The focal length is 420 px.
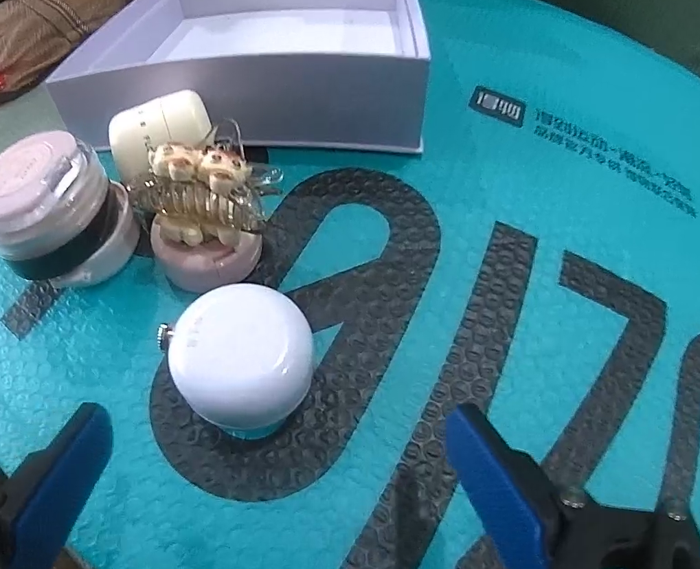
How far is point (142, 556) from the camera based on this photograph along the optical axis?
0.114 m

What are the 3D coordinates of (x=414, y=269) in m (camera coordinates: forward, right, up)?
(0.185, 0.029, 0.006)

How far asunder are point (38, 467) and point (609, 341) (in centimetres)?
21.3

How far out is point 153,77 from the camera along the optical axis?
0.183 m

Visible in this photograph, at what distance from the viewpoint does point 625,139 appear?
0.249 m

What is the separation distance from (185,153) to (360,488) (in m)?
0.133

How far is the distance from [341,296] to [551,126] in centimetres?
19.3

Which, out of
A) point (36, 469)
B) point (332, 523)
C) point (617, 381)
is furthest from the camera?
point (617, 381)

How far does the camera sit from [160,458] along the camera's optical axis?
0.442 feet

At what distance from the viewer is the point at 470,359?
0.164m

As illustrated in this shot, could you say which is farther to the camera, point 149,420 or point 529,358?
point 529,358

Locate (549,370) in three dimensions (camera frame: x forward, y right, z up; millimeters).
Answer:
(162, 85, -35)

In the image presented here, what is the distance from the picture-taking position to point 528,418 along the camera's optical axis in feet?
0.495

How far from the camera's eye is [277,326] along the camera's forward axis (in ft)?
0.451

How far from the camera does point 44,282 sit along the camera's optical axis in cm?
17.2

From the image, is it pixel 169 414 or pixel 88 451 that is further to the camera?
pixel 169 414

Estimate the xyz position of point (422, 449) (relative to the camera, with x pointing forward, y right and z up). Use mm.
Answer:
(144, 28, -59)

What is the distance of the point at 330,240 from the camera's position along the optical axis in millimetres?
192

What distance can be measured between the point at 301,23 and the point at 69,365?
320mm

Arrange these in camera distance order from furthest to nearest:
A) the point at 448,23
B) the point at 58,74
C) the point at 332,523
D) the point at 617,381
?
the point at 448,23, the point at 58,74, the point at 617,381, the point at 332,523

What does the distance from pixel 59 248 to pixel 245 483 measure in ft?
0.386

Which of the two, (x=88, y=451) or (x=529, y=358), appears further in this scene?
(x=529, y=358)

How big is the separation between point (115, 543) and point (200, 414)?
0.062 meters
